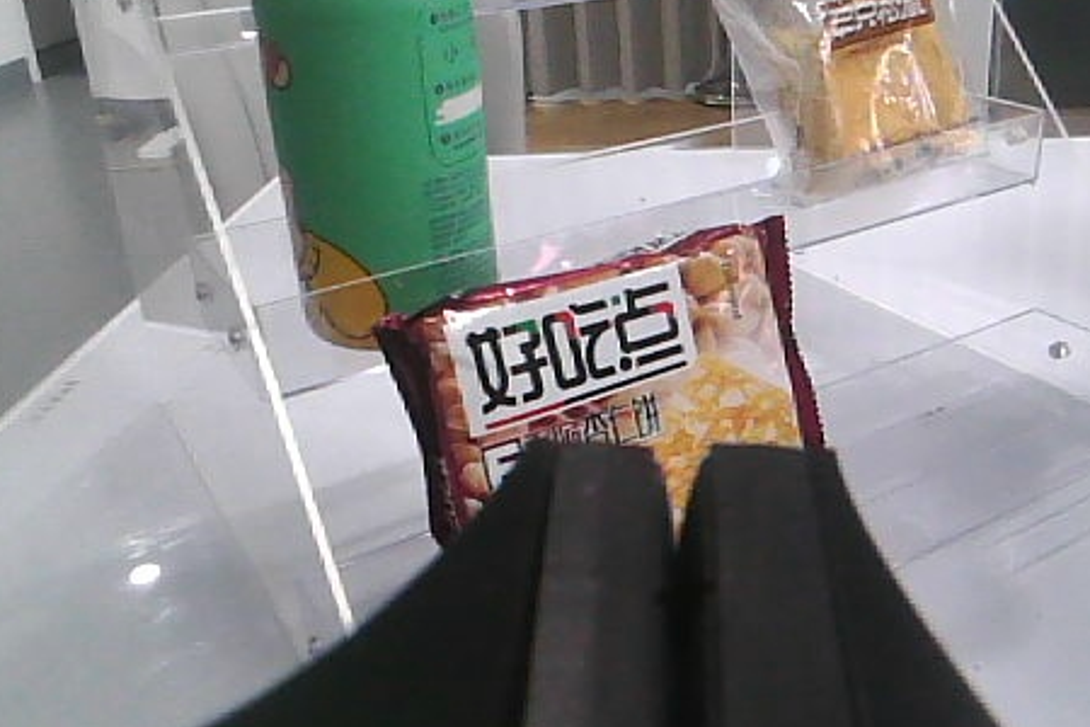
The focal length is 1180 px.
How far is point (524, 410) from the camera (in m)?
0.351
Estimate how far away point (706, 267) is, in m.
0.386
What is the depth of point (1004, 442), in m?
0.508
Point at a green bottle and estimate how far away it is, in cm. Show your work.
Position in the image: (371, 69)
Endpoints: (262, 49), (471, 19)
Apparent size = sqrt((471 - 262)^2 + (49 - 19)^2) = 211 px
Real size ≈ 6.2 cm
Distance = focal length * real size / apparent size = 1180 * 6.2 / 211 = 34.7 cm
